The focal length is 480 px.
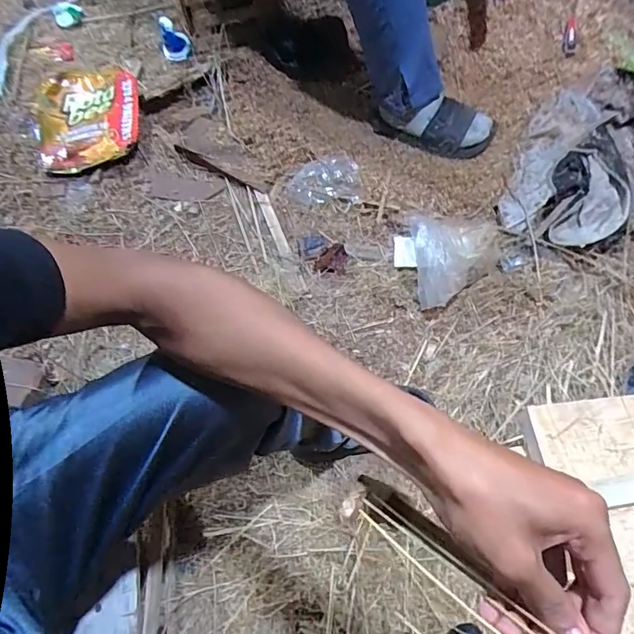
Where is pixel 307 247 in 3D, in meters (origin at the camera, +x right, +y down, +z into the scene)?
(-0.019, -0.140, 0.963)

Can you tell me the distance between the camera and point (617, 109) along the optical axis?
100.7 centimetres

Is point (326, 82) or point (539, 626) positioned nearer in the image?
point (539, 626)

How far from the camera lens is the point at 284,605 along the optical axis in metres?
0.691

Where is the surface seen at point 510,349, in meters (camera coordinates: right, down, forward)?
(0.353, 0.060, 0.872)

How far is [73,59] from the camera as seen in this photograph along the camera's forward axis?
1085mm

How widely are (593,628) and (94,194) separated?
3.355ft

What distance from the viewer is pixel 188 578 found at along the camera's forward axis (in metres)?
0.720

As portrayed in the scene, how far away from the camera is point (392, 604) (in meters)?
0.688

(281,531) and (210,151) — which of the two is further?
(210,151)

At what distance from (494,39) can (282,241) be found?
2.321 ft

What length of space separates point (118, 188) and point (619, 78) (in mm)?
1085

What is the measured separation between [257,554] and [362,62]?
1048 mm

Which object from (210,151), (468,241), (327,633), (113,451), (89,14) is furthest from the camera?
(89,14)

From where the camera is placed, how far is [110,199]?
96.3cm

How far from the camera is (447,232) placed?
0.871m

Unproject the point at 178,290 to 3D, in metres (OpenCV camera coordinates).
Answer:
(-0.092, -0.018, 0.318)

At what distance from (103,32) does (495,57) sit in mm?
919

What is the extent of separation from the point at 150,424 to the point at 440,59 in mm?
1117

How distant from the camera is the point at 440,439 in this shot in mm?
252

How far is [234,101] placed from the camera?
109.3 cm

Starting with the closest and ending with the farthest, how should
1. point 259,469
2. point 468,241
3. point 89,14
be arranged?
point 259,469
point 468,241
point 89,14
